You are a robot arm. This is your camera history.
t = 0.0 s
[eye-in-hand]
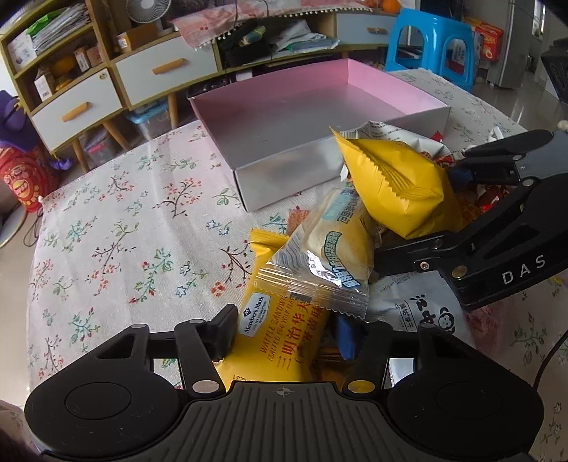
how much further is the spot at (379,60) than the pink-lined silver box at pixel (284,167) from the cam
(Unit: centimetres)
about 97.2 cm
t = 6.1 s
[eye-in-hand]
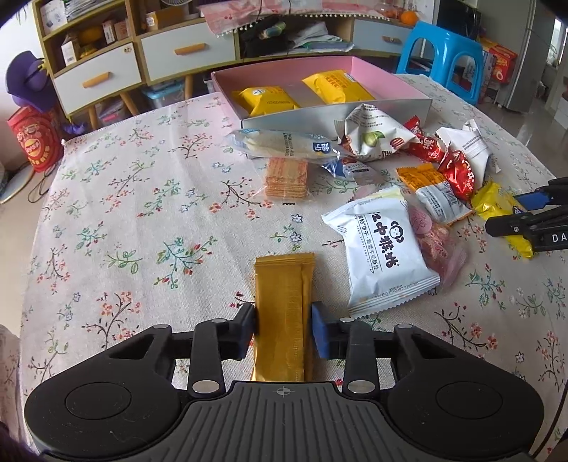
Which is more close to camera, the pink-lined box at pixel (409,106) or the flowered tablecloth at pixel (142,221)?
the flowered tablecloth
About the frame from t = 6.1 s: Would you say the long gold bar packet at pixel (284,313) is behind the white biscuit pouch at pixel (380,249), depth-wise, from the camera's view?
no
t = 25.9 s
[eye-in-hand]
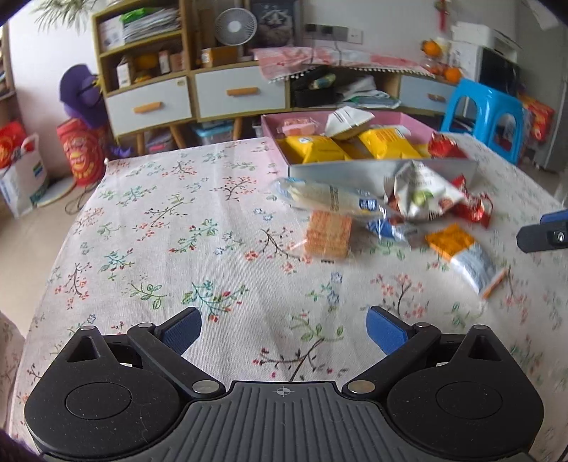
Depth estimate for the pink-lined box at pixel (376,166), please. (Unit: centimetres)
about 24.3 cm
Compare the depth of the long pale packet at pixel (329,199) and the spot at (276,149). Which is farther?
the spot at (276,149)
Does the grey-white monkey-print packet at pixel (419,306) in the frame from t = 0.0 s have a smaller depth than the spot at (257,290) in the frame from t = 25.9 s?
yes
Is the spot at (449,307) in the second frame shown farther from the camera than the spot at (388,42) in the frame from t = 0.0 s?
no
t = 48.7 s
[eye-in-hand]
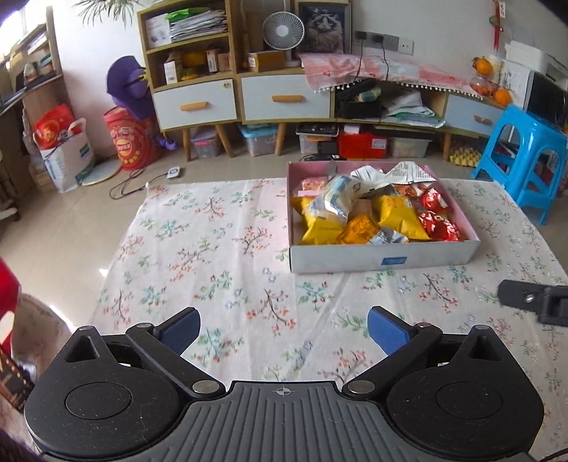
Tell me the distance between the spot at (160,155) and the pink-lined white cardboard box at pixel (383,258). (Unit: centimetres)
about 135.1 cm
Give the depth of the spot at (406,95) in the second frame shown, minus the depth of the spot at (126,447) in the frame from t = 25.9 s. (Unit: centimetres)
27.2 cm
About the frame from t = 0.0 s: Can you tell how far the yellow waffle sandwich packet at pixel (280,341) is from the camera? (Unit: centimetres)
about 11.2 cm
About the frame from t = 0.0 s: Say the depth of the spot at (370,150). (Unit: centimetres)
about 11.9 cm
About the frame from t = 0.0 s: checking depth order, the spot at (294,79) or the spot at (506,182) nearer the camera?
the spot at (506,182)
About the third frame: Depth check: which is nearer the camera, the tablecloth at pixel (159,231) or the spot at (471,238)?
the spot at (471,238)
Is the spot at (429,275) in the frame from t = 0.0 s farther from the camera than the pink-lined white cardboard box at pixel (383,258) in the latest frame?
no
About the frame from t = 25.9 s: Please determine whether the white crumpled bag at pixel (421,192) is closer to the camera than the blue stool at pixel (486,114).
yes
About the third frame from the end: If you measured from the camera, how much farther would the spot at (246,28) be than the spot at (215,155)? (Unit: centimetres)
about 51.7 cm
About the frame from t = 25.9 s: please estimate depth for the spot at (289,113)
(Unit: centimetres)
about 37.5 cm
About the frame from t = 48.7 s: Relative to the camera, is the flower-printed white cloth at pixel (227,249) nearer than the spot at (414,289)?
no
